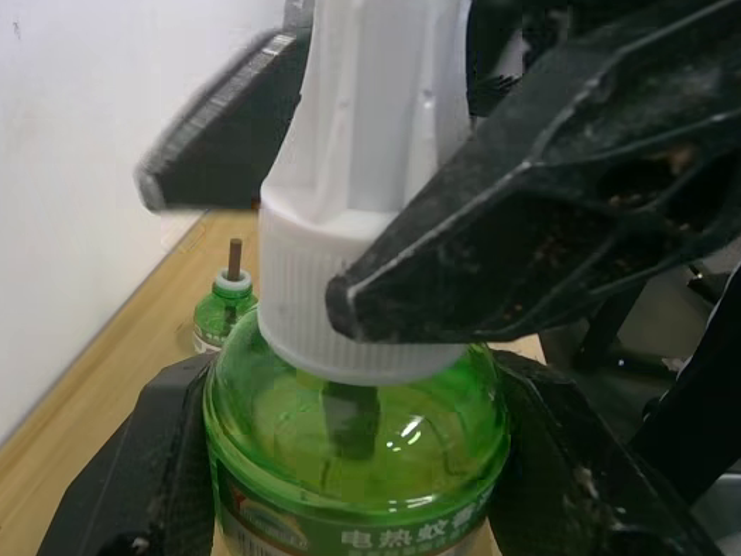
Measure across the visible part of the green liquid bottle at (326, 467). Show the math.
Physical size ≈ 3.5 cm
Edge pixels: (211, 449), (488, 494)
Size in the image = sqrt((488 - 211)^2 + (494 - 449)^2) = 281 px
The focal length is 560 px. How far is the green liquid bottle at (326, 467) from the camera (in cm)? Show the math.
Distance from the camera = focal length * physical size / size in the image = 560 * 3.5 / 281 = 7.0 cm
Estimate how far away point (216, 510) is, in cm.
7.8
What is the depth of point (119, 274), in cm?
37.1
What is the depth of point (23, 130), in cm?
24.1
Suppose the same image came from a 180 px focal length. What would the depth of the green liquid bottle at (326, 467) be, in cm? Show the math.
Distance from the camera = focal length * physical size / size in the image = 180 * 3.5 / 281 = 2.2 cm
